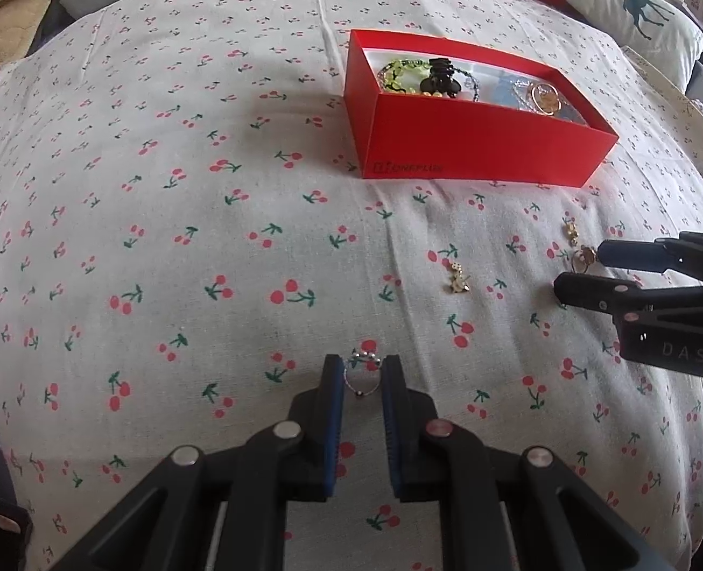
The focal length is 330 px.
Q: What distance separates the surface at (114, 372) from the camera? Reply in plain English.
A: That's 11.5cm.
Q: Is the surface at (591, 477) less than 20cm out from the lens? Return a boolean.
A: true
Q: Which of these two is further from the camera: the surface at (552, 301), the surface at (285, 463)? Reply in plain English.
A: The surface at (552, 301).
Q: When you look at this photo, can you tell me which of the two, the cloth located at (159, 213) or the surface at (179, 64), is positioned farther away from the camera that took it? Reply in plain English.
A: Farther: the surface at (179, 64)
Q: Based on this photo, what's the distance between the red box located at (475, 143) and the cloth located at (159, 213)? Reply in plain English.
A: Just about 17.3cm.
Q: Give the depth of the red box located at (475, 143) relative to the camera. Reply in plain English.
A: 16.1cm, roughly.
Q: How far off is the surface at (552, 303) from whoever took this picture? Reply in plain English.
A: That's 15.4cm.
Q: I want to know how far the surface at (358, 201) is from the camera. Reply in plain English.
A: That's 16.5cm.
